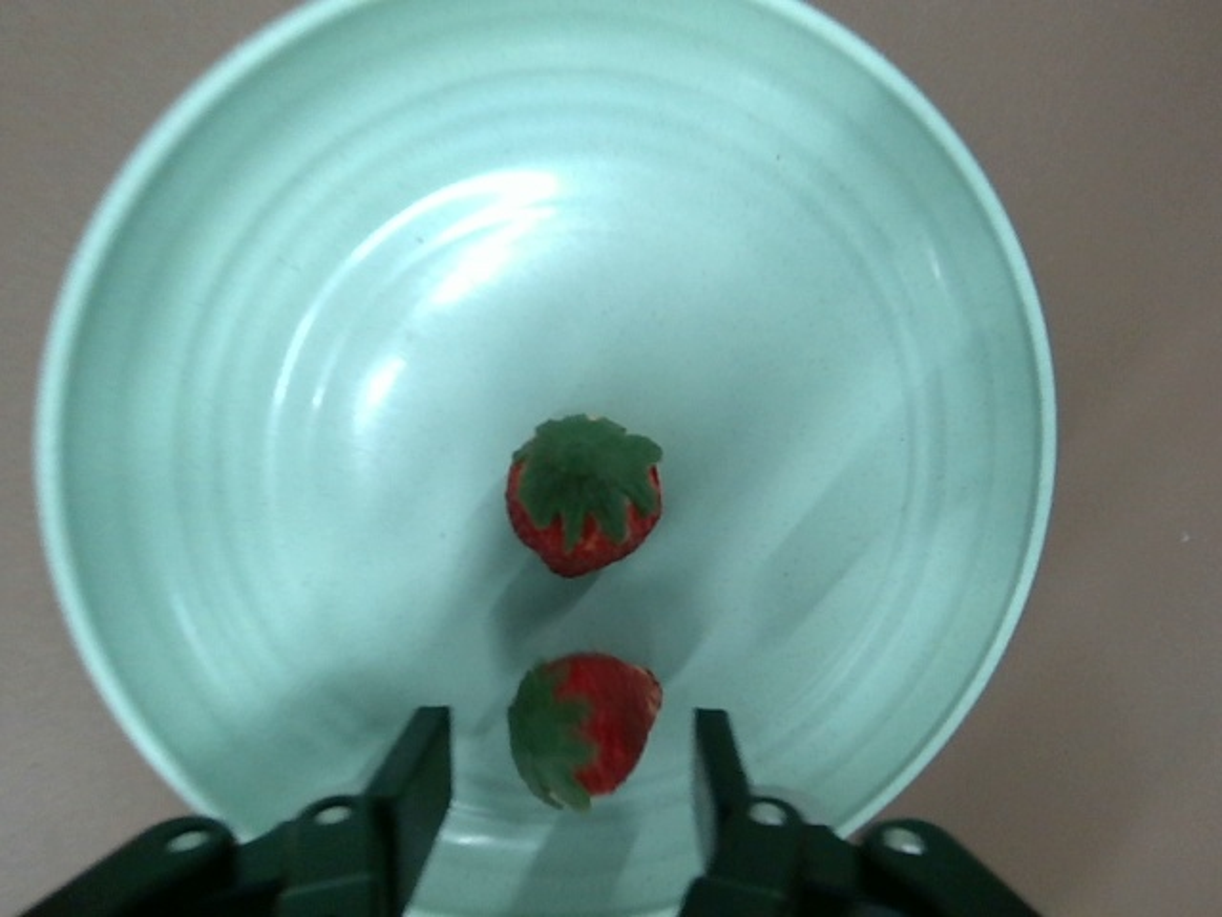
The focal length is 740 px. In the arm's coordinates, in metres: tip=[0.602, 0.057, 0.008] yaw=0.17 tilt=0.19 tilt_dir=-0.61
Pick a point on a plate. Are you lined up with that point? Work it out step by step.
Plate: pixel (430, 228)
Spot straight below the gripper: (570, 746)
Error right in the picture ≈ -0.023 m
Error up in the picture ≈ 0.112 m
Picture right, in the arm's axes = (cos(yaw), sin(yaw)) = (cos(0.17), sin(0.17)) = (0.986, 0.169)
Picture up, in the arm's axes = (-sin(yaw), cos(yaw)) = (-0.169, 0.986)
Move = error right × picture right + error up × picture up = -0.023 × (0.986, 0.169) + 0.112 × (-0.169, 0.986) = (-0.042, 0.107) m
Target = tip + move = (0.602, 0.057) + (-0.042, 0.107) = (0.560, 0.164) m
Distance to move = √((-0.042)² + 0.107²) = 0.115 m
Lined up (within 0.02 m)? 0.115 ≥ 0.02, so no
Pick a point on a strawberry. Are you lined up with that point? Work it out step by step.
Strawberry: pixel (583, 711)
Spot straight below the gripper: (570, 746)
Error right in the picture ≈ 0.002 m
Error up in the picture ≈ 0.014 m
Picture right, in the arm's axes = (cos(yaw), sin(yaw)) = (cos(0.17), sin(0.17)) = (0.986, 0.169)
Picture up, in the arm's axes = (-sin(yaw), cos(yaw)) = (-0.169, 0.986)
Move = error right × picture right + error up × picture up = 0.002 × (0.986, 0.169) + 0.014 × (-0.169, 0.986) = (0.000, 0.014) m
Target = tip + move = (0.602, 0.057) + (0.000, 0.014) = (0.602, 0.071) m
Distance to move = √(0.000² + 0.014²) = 0.014 m
Lined up (within 0.02 m)? 0.014 < 0.02, so yes
